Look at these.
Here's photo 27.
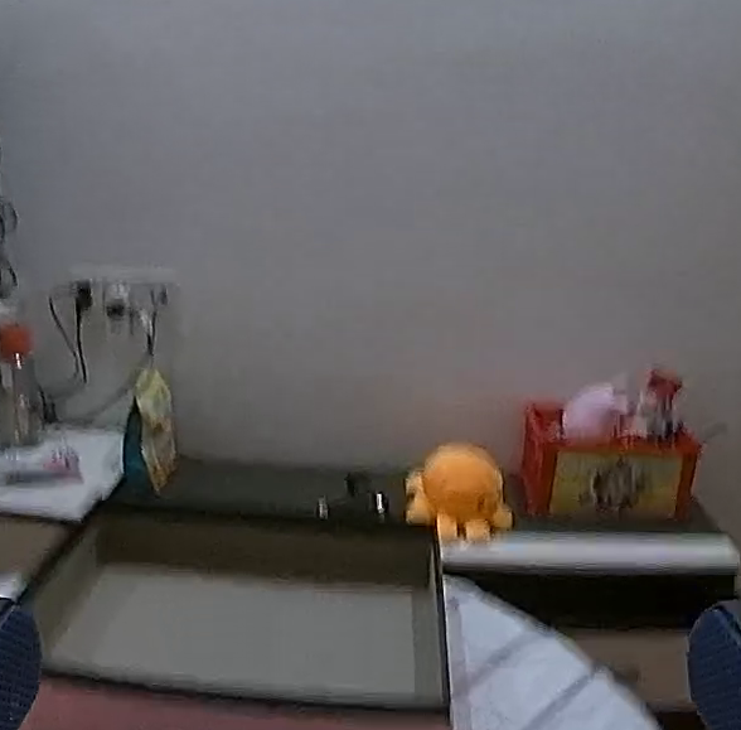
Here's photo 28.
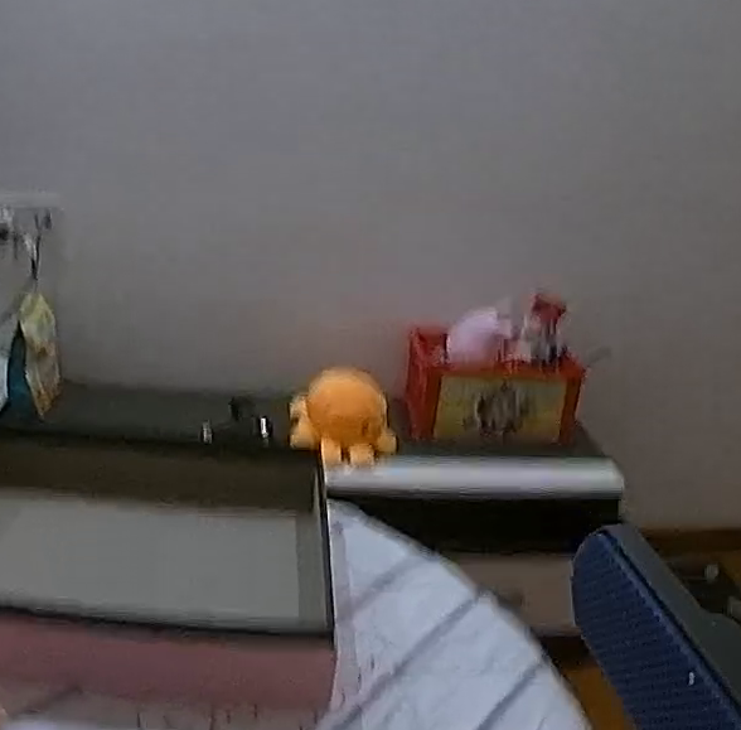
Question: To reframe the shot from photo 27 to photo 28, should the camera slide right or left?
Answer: right

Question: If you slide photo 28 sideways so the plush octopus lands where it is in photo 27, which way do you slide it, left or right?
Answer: right

